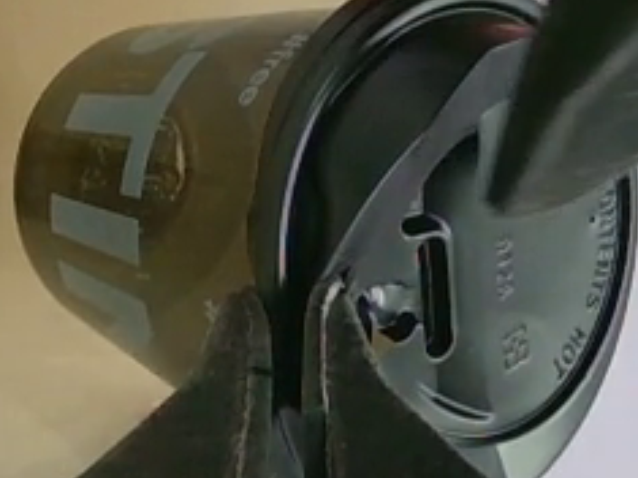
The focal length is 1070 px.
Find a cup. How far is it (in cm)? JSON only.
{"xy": [286, 150], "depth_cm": 14.3}
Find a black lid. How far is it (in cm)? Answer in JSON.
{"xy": [492, 313], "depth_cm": 17.0}
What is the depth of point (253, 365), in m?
0.110
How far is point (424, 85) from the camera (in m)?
0.151
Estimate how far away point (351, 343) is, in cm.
11.7
